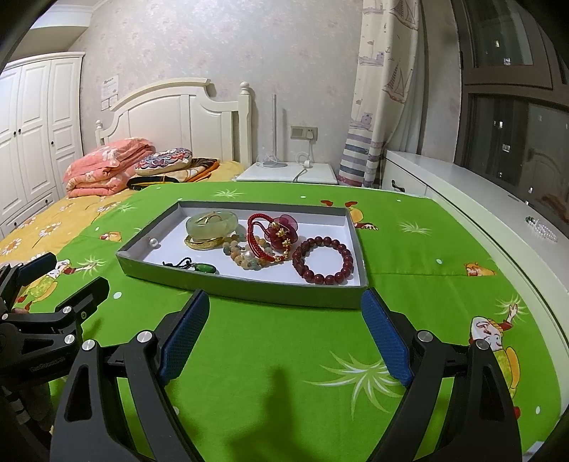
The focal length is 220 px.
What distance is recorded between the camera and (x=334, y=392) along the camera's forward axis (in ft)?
0.424

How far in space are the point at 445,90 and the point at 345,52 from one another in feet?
2.317

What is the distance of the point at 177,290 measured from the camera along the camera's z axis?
0.707 ft

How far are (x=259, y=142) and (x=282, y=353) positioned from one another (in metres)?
1.410

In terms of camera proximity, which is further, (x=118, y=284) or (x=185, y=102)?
(x=185, y=102)

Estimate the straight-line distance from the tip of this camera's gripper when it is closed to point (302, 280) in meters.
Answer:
0.106

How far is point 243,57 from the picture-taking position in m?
1.072

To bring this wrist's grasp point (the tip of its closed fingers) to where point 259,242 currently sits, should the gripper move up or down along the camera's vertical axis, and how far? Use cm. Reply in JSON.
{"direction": "up", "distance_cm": 2.7}

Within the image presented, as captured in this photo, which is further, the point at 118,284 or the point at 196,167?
the point at 196,167

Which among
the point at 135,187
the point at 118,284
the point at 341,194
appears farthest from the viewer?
the point at 135,187

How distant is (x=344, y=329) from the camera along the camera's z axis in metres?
0.180

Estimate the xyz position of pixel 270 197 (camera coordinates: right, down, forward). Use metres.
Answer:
(-0.032, -0.077, 0.443)

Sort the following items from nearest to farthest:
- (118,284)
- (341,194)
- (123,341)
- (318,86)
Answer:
(123,341) → (118,284) → (341,194) → (318,86)

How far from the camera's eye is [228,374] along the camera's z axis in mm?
142

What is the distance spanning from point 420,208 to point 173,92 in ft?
5.351

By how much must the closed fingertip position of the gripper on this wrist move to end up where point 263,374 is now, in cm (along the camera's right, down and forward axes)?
(-1.9, 7.1, 1.4)

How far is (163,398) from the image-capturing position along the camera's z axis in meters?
0.040

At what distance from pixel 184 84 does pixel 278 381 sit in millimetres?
1663

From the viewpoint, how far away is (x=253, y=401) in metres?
0.123

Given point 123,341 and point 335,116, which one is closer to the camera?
point 123,341

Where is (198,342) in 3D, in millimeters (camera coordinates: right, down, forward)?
(-76, 94, 164)

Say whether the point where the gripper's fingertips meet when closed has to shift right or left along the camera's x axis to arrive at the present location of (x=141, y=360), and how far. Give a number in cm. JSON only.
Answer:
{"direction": "left", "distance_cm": 4.8}

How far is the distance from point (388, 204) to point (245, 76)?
129.9cm

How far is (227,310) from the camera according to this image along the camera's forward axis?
0.199m

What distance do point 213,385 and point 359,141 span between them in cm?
113.6

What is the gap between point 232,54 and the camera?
106.5 centimetres

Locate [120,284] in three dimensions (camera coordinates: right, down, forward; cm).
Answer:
(-20.9, 6.3, 21.4)
